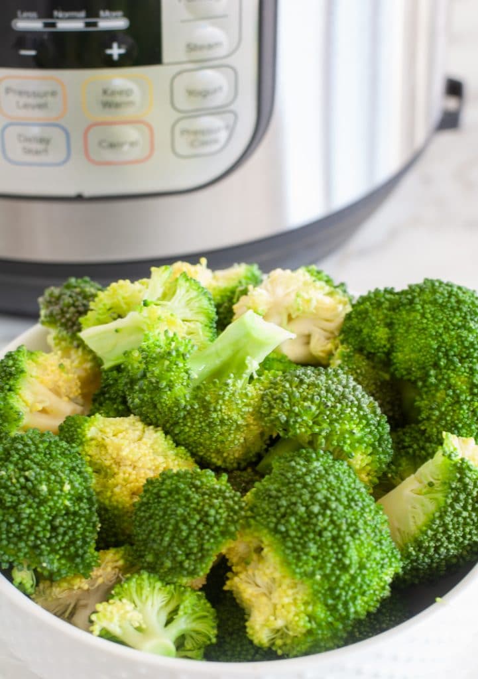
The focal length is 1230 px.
Compare the button near (119, 143) with the broccoli floret near (309, 554): which one is closer to the camera? broccoli floret
What distance is the broccoli stem near (238, 349) from the camera at in mm? A rough figure will do. Digits only. 368
Camera-wise, the point at (340, 213) or the point at (221, 37), which is closer? point at (221, 37)
I'd like the distance from the camera to the point at (459, 365). Report lengths in mm. A rough figure will do. Digits only. 370
distance from the broccoli stem near (238, 349) to the broccoli floret near (309, 554) in mm? A rough figure will do. Digits only. 71
Depth of the point at (20, 398) from the viewer in mm? A rough figure will do. Digits only. 372
Quick check: how far is the button near (119, 143) from the point at (20, 398) in mm? A rough figure will do. Digits only. 128
